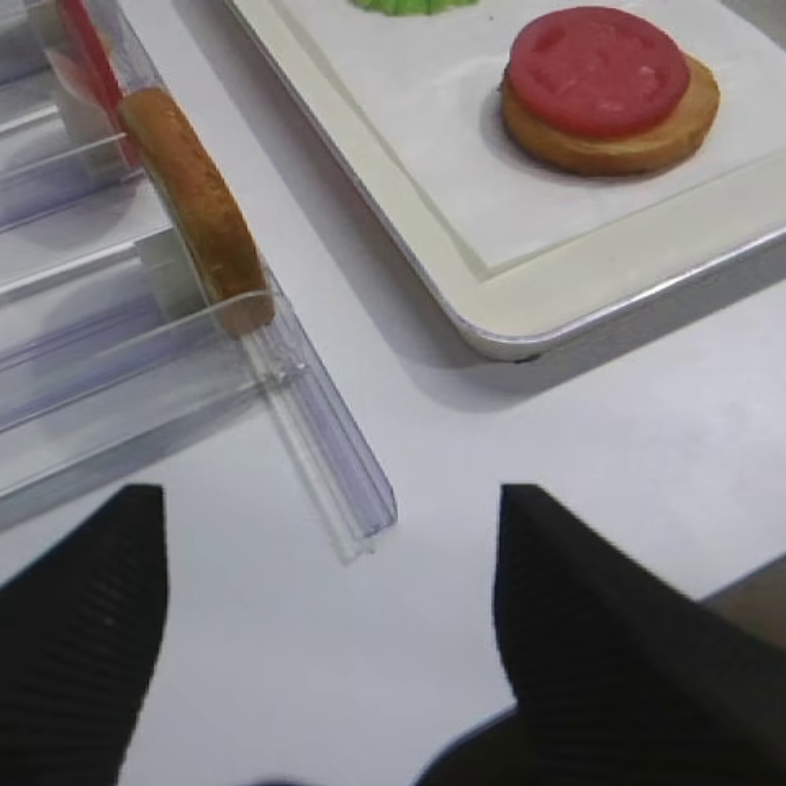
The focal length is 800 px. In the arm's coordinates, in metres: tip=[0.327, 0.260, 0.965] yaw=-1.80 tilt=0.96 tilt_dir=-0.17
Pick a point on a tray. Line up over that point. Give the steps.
Tray: pixel (526, 277)
Going straight down, the gripper lands at: (371, 721)
Gap right in the image ≈ 0.073 m
Gap up in the image ≈ 0.173 m
Image right, in the arm's axes = (cos(yaw), sin(yaw)) = (cos(-1.80), sin(-1.80)) = (-0.227, -0.974)
Image up, in the arm's axes = (-sin(yaw), cos(yaw)) = (0.974, -0.227)
Move = gap right × image right + gap up × image up = 0.073 × (-0.227, -0.974) + 0.173 × (0.974, -0.227) = (0.152, -0.110) m
Goal = tip + move = (0.327, 0.260) + (0.152, -0.110) = (0.479, 0.150) m
Length of the move = √(0.152² + (-0.110)²) = 0.188 m
Lined up already (within 0.02 m)? 0.188 ≥ 0.02, so no
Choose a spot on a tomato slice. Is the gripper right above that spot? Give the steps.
Tomato slice: pixel (595, 69)
Going straight down, the gripper lands at: (371, 721)
Gap right in the image ≈ 0.114 m
Gap up in the image ≈ 0.275 m
Image right, in the arm's axes = (cos(yaw), sin(yaw)) = (cos(-1.80), sin(-1.80)) = (-0.227, -0.974)
Image up, in the arm's axes = (-sin(yaw), cos(yaw)) = (0.974, -0.227)
Move = gap right × image right + gap up × image up = 0.114 × (-0.227, -0.974) + 0.275 × (0.974, -0.227) = (0.242, -0.173) m
Goal = tip + move = (0.327, 0.260) + (0.242, -0.173) = (0.569, 0.087) m
Length of the move = √(0.242² + (-0.173)²) = 0.297 m
Lined up (within 0.02 m)? 0.297 ≥ 0.02, so no
